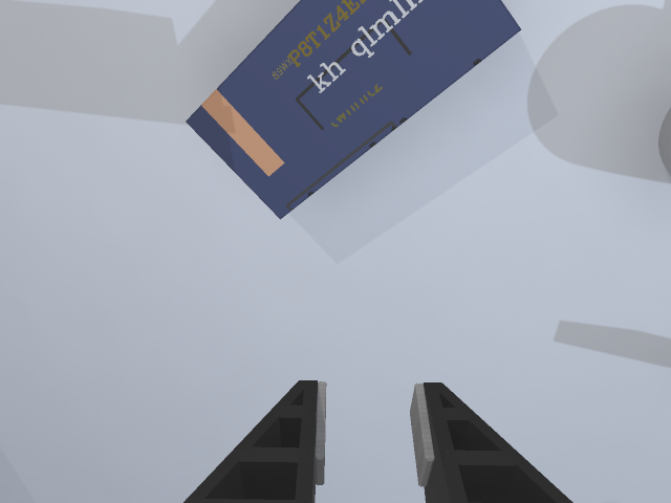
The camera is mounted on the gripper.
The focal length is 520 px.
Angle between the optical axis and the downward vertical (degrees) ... 33 deg
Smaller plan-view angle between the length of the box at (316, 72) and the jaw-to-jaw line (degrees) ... 44 deg
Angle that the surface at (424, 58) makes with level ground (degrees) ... 0 deg
